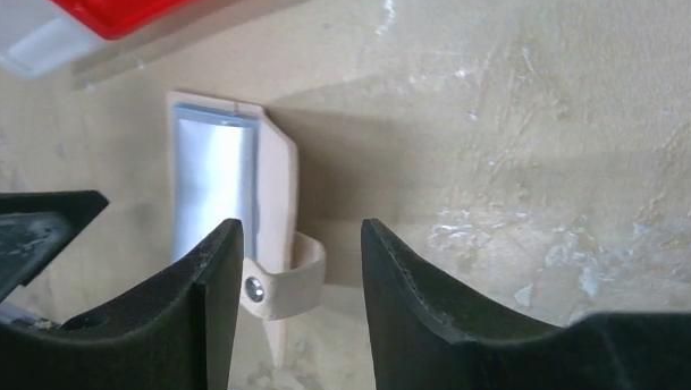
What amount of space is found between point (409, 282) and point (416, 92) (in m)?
0.131

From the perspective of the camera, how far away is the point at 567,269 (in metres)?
0.193

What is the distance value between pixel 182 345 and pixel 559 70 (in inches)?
6.23

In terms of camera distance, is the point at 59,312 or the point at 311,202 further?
the point at 59,312

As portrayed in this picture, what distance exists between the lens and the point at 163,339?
6.6cm

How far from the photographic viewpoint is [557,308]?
20.0 cm

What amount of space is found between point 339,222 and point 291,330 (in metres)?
0.082

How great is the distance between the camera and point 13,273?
0.219 meters

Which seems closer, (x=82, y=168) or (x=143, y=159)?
(x=143, y=159)

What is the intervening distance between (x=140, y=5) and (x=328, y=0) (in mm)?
99

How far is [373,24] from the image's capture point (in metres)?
0.212

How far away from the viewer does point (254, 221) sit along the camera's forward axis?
10.71 inches

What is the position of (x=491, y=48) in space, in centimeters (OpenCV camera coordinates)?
(5.5, -5.5, 18.8)

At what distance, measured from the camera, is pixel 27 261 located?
8.68 inches

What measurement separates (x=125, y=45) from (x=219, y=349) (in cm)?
27.6

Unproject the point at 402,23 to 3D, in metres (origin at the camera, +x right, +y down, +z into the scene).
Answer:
(0.023, -0.072, 0.205)

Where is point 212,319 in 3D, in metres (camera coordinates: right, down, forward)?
(-0.027, 0.025, 0.097)

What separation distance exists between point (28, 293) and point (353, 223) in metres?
0.462

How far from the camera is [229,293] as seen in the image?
0.390 ft

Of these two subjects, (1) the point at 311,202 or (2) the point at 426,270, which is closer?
(2) the point at 426,270

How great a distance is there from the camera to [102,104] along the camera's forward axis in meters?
0.348

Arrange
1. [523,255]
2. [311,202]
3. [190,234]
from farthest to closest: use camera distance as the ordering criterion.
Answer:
[190,234]
[311,202]
[523,255]

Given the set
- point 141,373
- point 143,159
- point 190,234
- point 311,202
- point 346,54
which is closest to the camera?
point 141,373
